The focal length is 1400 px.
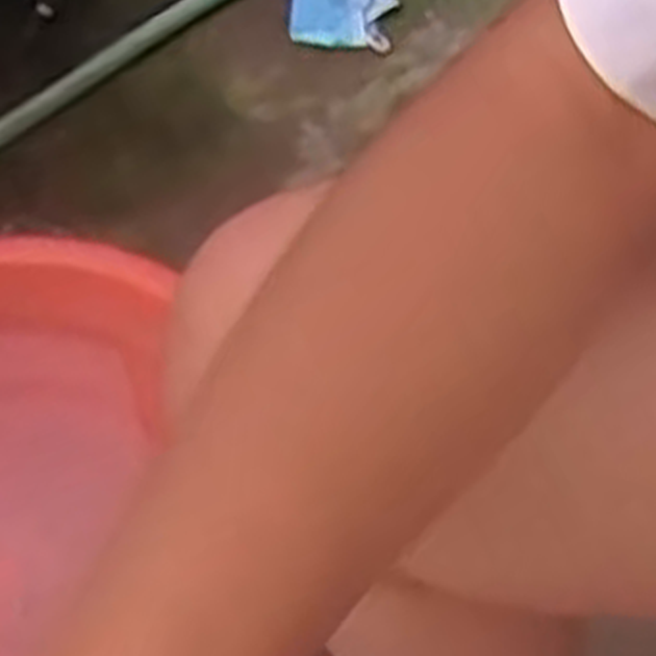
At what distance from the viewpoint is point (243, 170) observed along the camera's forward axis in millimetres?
1065

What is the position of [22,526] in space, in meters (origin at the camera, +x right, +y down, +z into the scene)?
(-0.180, 0.117, 0.848)

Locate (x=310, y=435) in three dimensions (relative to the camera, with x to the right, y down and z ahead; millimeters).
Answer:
(-3, 20, 265)

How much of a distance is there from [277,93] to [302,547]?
2.831 ft

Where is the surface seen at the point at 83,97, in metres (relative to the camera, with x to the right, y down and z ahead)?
(-0.192, -0.182, 1.109)

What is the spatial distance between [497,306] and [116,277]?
0.636 m

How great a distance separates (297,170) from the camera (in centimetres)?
106.4

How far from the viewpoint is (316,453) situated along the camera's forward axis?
26.2cm

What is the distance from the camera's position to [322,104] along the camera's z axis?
108.4 centimetres

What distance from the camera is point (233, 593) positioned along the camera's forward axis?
0.790 ft

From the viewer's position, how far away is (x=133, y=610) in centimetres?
23.8

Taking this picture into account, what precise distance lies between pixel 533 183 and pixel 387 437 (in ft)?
0.222

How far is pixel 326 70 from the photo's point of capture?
43.17 inches

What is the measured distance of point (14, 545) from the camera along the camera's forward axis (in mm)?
840

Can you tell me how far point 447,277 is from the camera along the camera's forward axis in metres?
0.286
